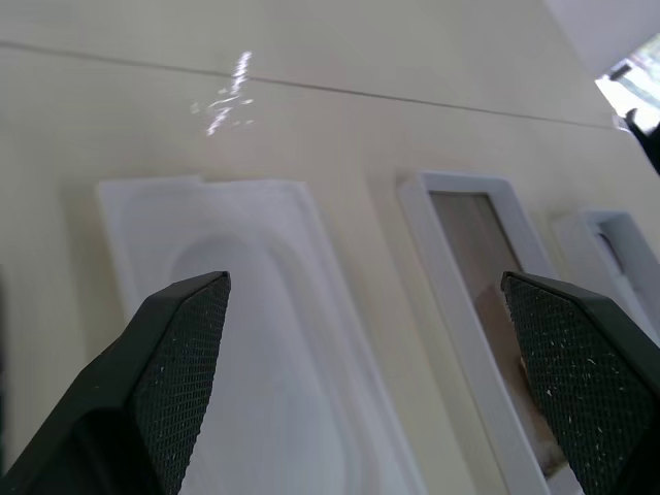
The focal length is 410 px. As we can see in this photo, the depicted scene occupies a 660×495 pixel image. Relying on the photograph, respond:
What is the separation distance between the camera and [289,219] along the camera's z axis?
0.20m

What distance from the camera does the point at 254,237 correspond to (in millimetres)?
183

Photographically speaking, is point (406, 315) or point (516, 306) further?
point (406, 315)

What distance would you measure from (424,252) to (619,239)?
0.26 metres

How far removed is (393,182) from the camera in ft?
0.86

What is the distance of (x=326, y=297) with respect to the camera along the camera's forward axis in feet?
0.62

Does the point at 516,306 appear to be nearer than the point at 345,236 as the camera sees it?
Yes

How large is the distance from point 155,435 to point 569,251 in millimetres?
366

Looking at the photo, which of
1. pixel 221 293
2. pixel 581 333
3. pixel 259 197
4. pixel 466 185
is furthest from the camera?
pixel 466 185

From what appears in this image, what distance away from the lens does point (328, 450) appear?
159 millimetres

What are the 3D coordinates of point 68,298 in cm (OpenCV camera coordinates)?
(-8.7, 1.7, 13.5)

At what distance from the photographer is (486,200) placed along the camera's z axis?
30.2cm

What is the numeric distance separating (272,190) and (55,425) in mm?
153

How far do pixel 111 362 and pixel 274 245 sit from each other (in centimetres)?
12.8

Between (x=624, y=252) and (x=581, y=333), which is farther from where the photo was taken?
(x=624, y=252)

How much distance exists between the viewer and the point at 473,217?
0.929 feet

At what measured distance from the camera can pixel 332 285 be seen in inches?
7.68

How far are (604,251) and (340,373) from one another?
1.034 ft

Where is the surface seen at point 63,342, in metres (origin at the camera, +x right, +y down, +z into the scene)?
(-0.085, 0.030, 0.129)

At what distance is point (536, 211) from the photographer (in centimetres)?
35.5

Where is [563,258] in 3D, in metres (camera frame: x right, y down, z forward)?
(0.199, 0.008, 0.343)

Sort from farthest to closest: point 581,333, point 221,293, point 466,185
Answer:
point 466,185 → point 221,293 → point 581,333

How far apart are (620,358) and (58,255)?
0.16 meters
